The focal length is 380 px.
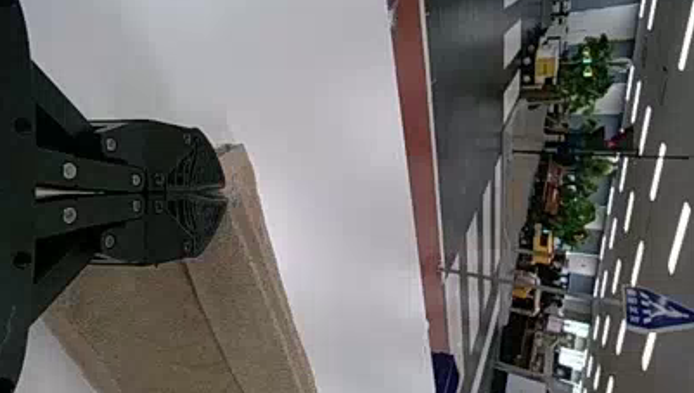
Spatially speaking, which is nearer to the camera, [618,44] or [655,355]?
[655,355]

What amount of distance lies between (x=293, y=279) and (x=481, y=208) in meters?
5.37

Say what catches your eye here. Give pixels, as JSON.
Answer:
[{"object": "towel", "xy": [251, 281]}]

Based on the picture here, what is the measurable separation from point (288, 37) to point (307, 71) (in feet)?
0.14

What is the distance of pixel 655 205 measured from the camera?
7171 mm

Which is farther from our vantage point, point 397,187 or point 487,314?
point 487,314

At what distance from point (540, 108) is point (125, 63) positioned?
1083.2cm

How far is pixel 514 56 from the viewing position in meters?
6.91

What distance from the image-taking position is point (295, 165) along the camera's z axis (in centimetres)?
42.2

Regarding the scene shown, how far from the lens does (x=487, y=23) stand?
4.75 meters

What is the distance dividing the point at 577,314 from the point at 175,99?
39.528ft

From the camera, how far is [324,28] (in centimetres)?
43.6

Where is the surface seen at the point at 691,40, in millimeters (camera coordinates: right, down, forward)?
(5840, -2644, 6233)

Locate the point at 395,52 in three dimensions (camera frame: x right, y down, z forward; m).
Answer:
(0.326, -0.965, 2.499)

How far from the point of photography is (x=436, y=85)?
3.28 metres

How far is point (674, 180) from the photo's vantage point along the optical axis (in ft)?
20.33

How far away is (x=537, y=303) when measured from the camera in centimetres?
851.1

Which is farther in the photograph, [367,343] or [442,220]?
[442,220]
